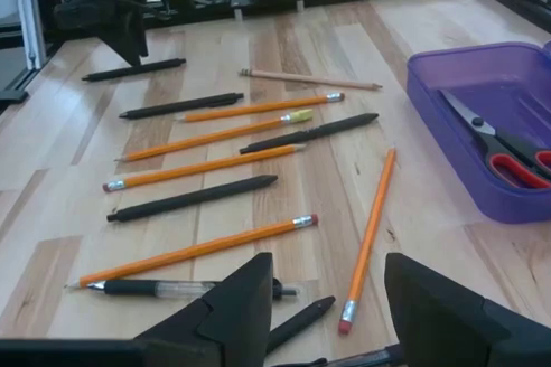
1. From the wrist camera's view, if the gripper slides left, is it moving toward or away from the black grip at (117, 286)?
toward
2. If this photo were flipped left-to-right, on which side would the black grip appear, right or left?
right
